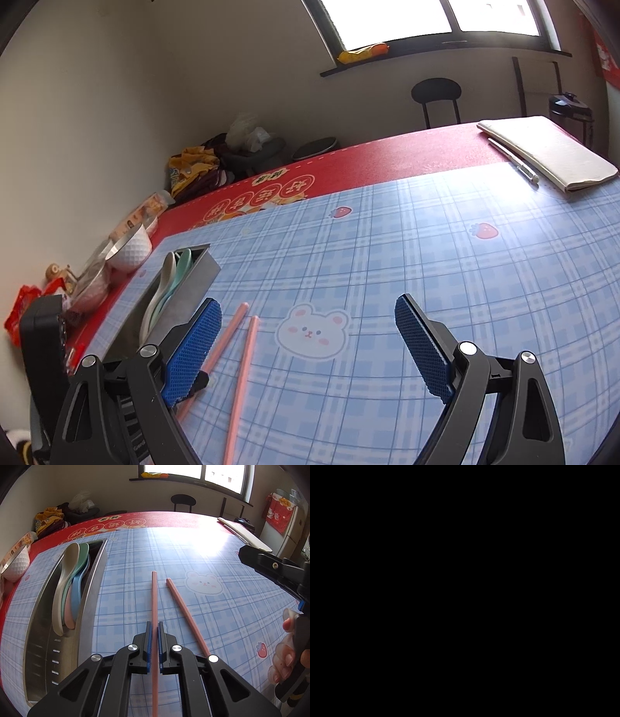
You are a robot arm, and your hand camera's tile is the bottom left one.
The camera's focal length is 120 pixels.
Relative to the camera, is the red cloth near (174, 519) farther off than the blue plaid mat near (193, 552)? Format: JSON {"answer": true}
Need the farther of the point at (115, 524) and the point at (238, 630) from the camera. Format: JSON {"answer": "point at (115, 524)"}
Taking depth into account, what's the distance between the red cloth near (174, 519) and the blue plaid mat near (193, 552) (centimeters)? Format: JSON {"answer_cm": 22.6}
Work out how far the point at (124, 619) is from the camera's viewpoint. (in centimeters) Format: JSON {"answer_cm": 14.4}
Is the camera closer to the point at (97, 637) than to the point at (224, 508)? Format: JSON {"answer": true}
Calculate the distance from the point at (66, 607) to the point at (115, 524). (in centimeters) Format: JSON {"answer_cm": 33.4}
